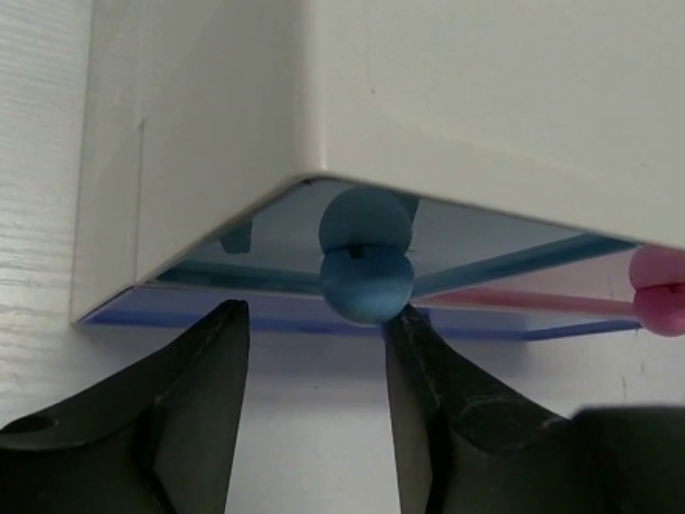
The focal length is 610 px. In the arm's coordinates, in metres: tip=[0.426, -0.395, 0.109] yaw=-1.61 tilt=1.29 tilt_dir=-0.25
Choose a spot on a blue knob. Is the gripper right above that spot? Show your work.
Blue knob: at (367, 280)
Where the gripper would land: (314, 315)
Gap right in the image: about -0.010 m, after correcting for the viewing angle (in raw pixels, the point is right of the landing spot)
Gap up in the image: about -0.001 m
Image right, in the arm's axes = (cos(yaw), sin(yaw)) = (cos(-1.61), sin(-1.61)) = (-0.039, -0.999)
Image up, in the arm's axes = (-sin(yaw), cos(yaw)) = (0.999, -0.039)
Move = gap right * image right + gap up * image up = -0.010 * (-0.039, -0.999) + (-0.001) * (0.999, -0.039) = (-0.001, 0.010) m
Target = tip + move = (0.426, -0.395) + (-0.001, 0.010) = (0.425, -0.385) m
Distance to move = sqrt((-0.001)^2 + 0.010^2) = 0.010 m
Lined up (within 0.02 m)? 0.010 < 0.02, so yes
